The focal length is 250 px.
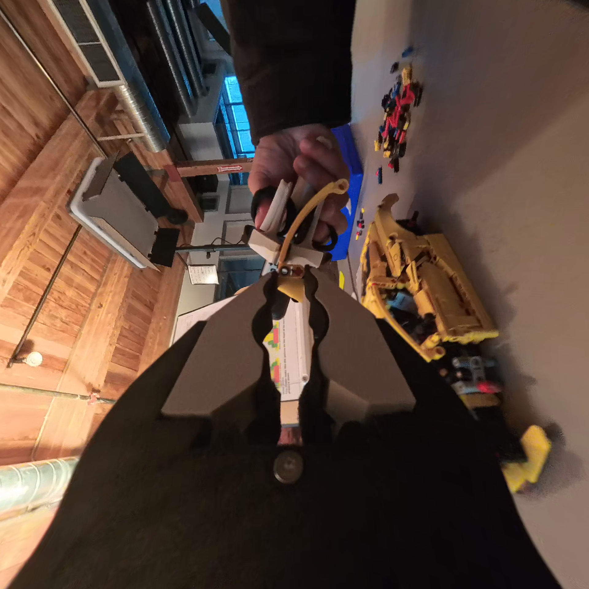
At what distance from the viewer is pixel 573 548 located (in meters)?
0.129

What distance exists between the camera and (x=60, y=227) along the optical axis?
2.783 meters

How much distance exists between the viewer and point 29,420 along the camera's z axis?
2358mm

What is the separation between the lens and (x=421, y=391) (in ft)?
0.225

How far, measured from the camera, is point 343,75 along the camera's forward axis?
0.234m

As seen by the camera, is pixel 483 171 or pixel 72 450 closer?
pixel 483 171

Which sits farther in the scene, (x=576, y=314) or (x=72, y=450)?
(x=72, y=450)

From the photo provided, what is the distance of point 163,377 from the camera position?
0.237 ft

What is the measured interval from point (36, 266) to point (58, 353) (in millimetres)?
947

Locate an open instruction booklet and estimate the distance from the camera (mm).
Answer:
[291, 344], 546 mm

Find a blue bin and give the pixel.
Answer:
(351, 225)

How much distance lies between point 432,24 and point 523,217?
0.710ft

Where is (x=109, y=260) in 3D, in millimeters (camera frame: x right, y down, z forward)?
(-2603, -474, 3486)

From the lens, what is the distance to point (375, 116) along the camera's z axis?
0.389 m

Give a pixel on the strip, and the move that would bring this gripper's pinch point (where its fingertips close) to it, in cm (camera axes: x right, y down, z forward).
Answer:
(306, 212), offset (0.7, -3.5, -0.4)

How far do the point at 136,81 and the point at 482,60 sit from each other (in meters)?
4.082

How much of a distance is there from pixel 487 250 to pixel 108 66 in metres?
3.957

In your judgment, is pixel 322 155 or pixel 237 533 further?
pixel 322 155

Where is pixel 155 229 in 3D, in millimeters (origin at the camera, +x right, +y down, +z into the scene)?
(-511, -239, 911)

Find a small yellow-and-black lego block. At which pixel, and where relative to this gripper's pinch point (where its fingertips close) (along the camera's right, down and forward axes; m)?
(290,278), offset (-0.002, 0.005, -0.012)

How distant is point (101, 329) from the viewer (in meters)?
2.987
